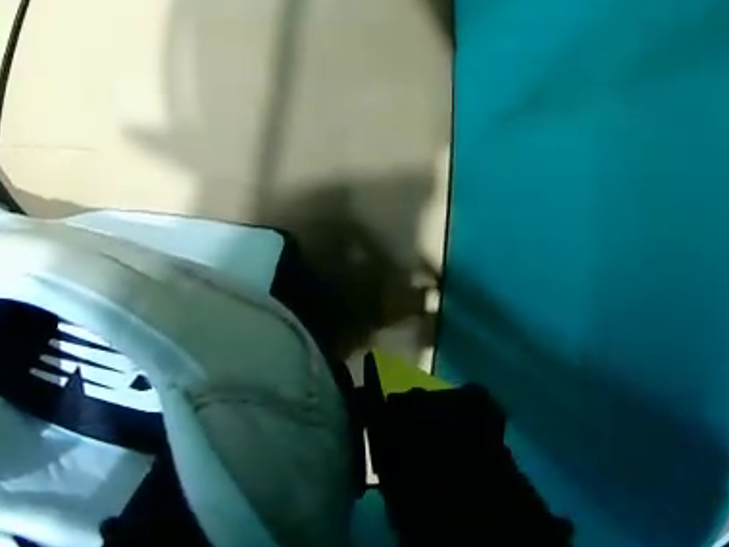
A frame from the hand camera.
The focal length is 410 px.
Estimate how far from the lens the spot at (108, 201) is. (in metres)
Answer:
Looks like 0.137 m.
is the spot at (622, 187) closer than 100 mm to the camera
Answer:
yep
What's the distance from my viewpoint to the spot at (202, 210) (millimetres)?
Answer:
144 mm.
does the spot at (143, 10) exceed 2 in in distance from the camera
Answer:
yep
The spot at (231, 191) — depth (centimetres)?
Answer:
Estimated at 14.5 cm.
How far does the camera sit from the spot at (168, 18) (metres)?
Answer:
I'd say 0.131 m.
